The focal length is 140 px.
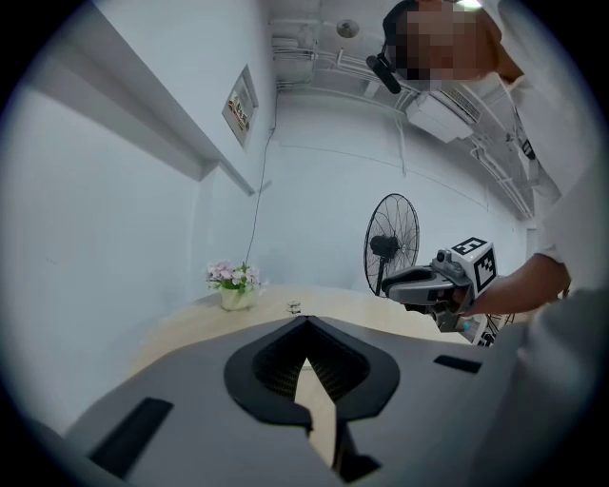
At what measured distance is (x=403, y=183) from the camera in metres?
1.548

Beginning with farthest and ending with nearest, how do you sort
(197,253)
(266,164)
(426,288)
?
(266,164) > (197,253) > (426,288)

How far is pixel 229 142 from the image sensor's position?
71.4cm

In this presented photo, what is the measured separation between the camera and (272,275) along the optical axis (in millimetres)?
1505

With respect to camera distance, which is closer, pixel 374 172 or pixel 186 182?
pixel 186 182

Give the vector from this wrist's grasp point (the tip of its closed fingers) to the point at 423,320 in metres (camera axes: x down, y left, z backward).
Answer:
(0.239, -0.447, -0.308)

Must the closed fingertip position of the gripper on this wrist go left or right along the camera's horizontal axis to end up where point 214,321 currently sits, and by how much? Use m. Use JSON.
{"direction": "left", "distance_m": 0.290}

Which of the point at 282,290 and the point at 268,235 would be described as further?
the point at 268,235

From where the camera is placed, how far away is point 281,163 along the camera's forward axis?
1.468 metres

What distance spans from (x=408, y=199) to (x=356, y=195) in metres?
0.746

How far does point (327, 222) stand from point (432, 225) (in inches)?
59.58

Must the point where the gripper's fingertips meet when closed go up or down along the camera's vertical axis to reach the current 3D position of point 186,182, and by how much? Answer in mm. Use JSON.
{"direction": "up", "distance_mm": 394}

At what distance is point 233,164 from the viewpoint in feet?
2.730

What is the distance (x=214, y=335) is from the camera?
308mm

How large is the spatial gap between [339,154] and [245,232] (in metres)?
1.380

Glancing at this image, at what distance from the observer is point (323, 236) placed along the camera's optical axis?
151.8cm

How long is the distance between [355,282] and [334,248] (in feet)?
1.513

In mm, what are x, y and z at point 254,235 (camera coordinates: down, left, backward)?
(-95, 546, -1479)

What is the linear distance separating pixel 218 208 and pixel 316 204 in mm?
980

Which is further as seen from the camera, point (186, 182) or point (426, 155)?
point (426, 155)

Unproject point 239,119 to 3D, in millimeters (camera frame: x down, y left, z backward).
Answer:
(-928, 490, -803)

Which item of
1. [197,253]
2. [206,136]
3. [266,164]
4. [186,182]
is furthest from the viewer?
[266,164]

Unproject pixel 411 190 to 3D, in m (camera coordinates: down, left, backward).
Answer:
(-0.702, -1.385, -1.556)

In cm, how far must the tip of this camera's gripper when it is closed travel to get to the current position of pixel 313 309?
48.7

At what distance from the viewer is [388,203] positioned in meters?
0.956

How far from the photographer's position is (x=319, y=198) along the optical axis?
150.6 centimetres

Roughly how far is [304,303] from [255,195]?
1.253 meters
